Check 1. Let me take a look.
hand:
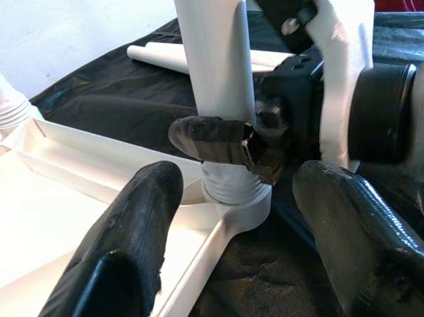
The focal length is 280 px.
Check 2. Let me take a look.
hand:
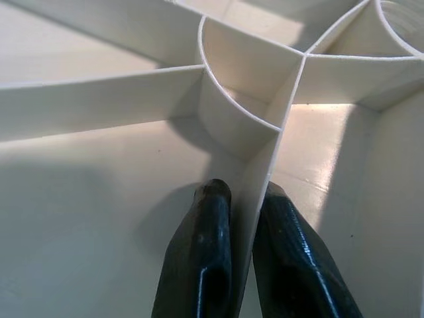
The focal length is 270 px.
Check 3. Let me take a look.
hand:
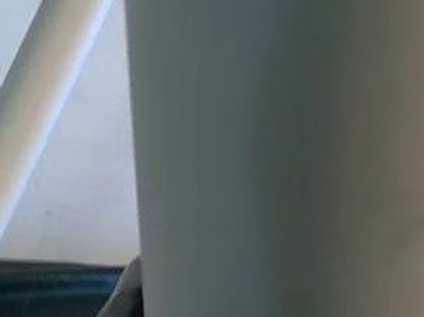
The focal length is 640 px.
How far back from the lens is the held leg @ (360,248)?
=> roughly 2.1 inches
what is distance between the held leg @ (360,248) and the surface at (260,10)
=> roughly 0.8 inches
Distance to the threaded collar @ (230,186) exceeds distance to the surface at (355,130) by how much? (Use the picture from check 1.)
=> roughly 2.5 inches
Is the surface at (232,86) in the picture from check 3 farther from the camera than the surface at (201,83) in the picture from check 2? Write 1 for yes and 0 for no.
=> 0
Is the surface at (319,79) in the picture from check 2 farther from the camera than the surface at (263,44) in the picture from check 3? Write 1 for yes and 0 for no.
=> 1
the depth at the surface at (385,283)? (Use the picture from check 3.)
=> roughly 2.1 inches
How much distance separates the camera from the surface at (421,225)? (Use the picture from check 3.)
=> roughly 2.1 inches
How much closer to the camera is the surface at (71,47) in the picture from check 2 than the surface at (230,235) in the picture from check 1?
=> 2.4 inches
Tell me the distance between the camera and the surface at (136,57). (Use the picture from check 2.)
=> roughly 5.0 inches
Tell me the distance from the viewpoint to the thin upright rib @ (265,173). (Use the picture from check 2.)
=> roughly 3.2 inches
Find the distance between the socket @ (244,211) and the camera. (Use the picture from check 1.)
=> roughly 7.2 inches
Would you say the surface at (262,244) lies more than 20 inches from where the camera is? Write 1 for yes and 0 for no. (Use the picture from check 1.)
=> 0
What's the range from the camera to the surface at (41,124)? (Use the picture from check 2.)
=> roughly 4.0 inches
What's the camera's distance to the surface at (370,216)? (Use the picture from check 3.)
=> roughly 2.1 inches
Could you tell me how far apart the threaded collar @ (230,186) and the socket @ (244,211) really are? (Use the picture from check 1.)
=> roughly 0.8 inches
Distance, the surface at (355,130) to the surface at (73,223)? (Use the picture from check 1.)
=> roughly 8.3 inches
